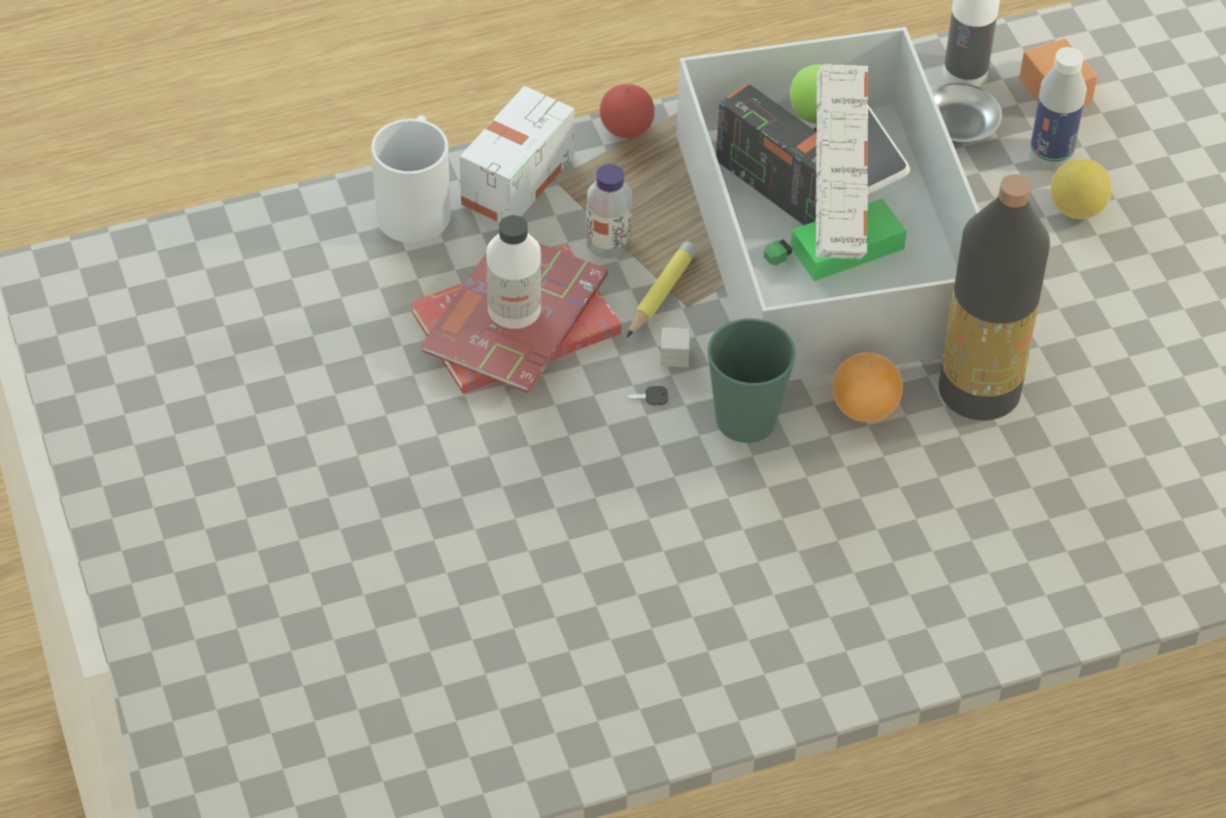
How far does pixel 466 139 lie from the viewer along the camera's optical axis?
460.7 centimetres

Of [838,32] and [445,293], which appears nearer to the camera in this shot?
[445,293]

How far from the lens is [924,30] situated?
4.782 m

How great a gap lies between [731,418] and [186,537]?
57.0cm

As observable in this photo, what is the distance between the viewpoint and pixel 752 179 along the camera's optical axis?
3.289m

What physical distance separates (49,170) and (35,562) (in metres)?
1.673

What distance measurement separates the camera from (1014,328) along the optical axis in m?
2.985

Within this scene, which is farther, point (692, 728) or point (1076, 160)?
point (1076, 160)

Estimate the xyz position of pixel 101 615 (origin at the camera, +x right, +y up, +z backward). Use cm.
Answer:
(-50.7, -20.5, -291.7)

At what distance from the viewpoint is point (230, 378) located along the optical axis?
3114mm

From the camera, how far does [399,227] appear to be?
126.98 inches

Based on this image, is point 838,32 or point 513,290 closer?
point 513,290

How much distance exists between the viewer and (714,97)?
331.4 cm

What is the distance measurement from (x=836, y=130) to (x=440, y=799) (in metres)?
0.836

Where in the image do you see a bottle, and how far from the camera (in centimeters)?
(513,275), 306.6 centimeters

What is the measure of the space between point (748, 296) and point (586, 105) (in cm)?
162.2

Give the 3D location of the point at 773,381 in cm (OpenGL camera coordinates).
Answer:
(16.2, 2.8, -298.0)

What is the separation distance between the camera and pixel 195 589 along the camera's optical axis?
9.642 feet
